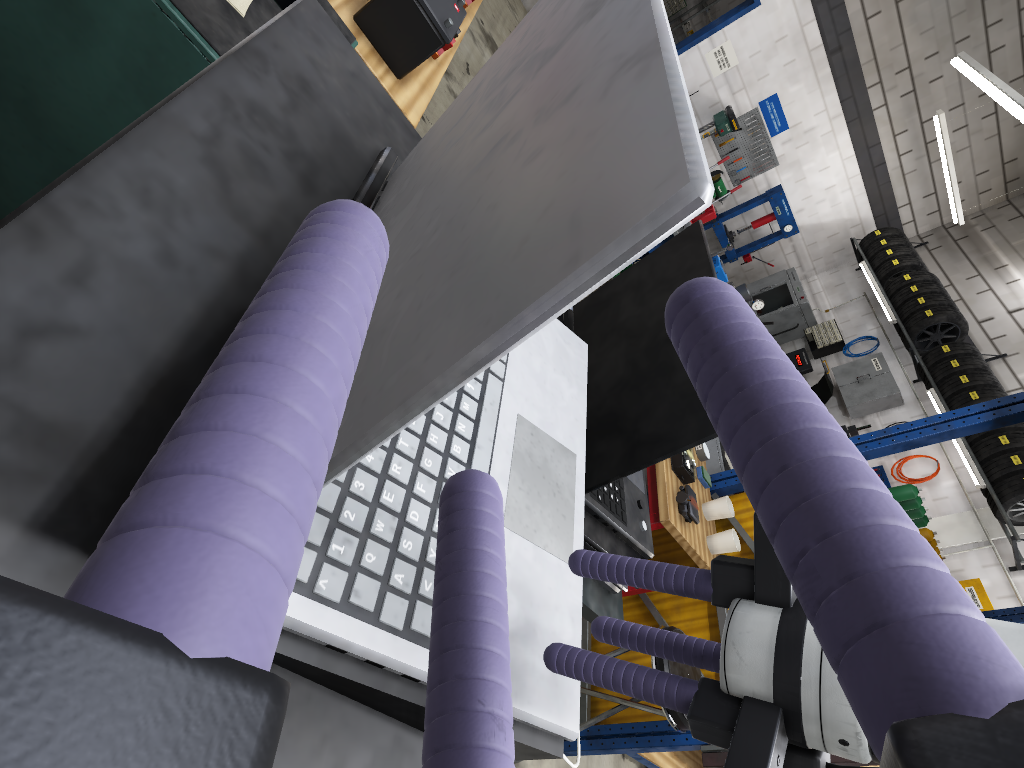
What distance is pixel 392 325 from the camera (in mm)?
233

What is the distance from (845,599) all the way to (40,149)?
1.456 meters

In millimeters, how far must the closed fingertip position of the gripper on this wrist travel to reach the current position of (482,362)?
15

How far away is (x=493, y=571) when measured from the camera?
5.25 inches

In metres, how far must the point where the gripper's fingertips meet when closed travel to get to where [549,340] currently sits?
0.478

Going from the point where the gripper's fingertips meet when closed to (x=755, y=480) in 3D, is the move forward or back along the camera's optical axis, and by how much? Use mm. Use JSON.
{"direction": "back", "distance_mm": 54}

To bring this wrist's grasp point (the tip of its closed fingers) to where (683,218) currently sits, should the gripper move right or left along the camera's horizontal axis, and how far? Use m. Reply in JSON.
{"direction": "right", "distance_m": 0.035}

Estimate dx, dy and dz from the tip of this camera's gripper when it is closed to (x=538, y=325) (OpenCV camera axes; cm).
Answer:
(0.7, -0.6, 0.2)

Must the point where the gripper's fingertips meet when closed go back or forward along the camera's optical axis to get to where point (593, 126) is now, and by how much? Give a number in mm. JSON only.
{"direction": "forward", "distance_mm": 39}

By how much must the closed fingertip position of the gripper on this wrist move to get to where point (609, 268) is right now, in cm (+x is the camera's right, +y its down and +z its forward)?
(2.2, -1.7, -1.2)

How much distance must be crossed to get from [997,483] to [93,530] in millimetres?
6780

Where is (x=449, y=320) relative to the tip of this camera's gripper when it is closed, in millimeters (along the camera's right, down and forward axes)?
(-18, -11, 41)

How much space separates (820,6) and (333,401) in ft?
27.248

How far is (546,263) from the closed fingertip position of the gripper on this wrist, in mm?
25

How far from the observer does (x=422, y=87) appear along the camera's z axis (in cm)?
163.4

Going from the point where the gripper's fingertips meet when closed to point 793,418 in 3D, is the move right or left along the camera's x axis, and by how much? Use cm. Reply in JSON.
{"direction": "right", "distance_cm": 4.3}

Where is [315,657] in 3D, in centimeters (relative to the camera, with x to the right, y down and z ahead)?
(-10.4, 14.5, 31.4)

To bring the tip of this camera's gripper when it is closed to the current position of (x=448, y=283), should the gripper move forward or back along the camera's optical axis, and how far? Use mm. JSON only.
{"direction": "forward", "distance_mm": 64}

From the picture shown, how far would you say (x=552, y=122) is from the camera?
0.715ft

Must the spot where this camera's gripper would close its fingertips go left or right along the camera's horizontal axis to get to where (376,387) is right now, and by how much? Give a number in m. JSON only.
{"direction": "left", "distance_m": 0.045}
